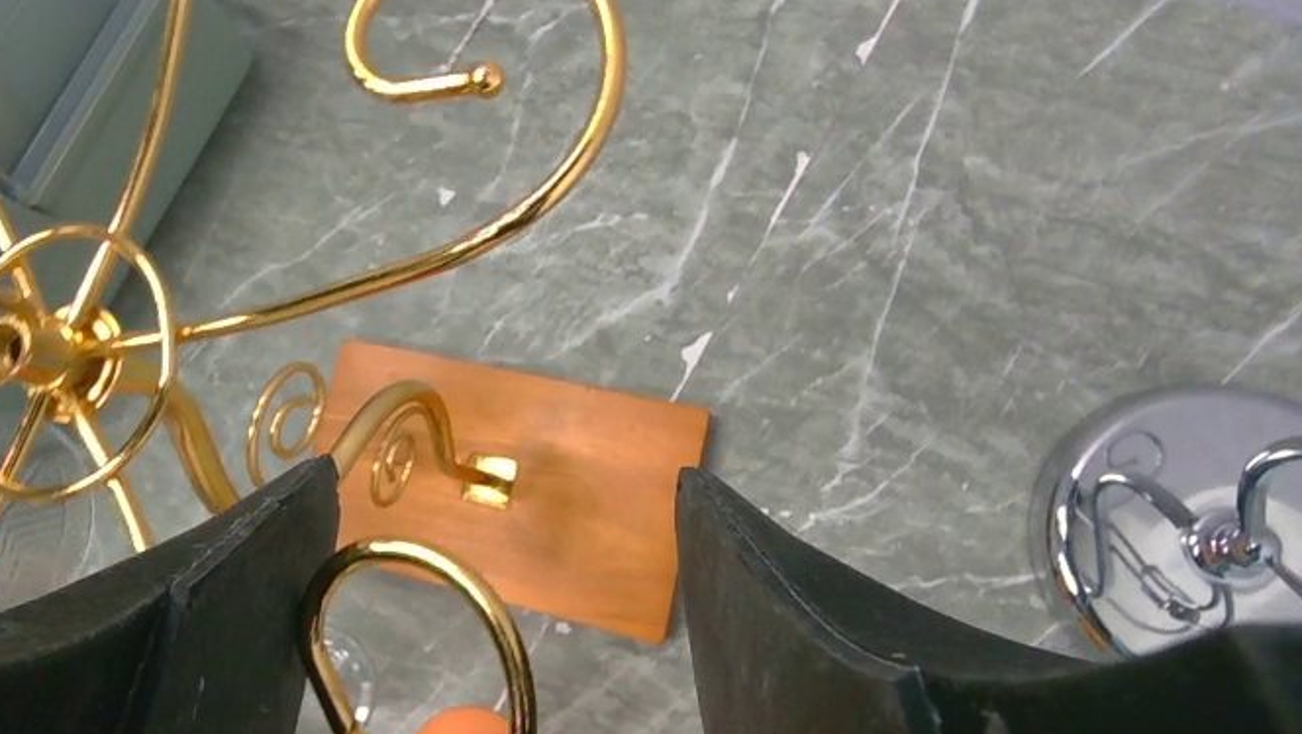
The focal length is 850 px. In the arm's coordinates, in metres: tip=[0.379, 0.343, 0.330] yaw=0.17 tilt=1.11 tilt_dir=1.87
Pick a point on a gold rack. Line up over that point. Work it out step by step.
Gold rack: pixel (51, 348)
Going straight down, the gripper lands at: (688, 537)
Gap right in the image ~ -0.090 m
Gap up in the image ~ 0.027 m
Image right, in the arm's axes = (cos(yaw), sin(yaw)) = (cos(0.17), sin(0.17)) = (0.986, 0.169)
Image up, in the arm's axes = (-sin(yaw), cos(yaw)) = (-0.169, 0.986)
Move = gap right * image right + gap up * image up = -0.090 * (0.986, 0.169) + 0.027 * (-0.169, 0.986) = (-0.093, 0.011) m
Target = tip + move = (0.379, 0.343) + (-0.093, 0.011) = (0.286, 0.354) m
Length of the move = sqrt((-0.093)**2 + 0.011**2) = 0.094 m
Lined up before moving (within 0.02 m)? 0.094 >= 0.02, so no
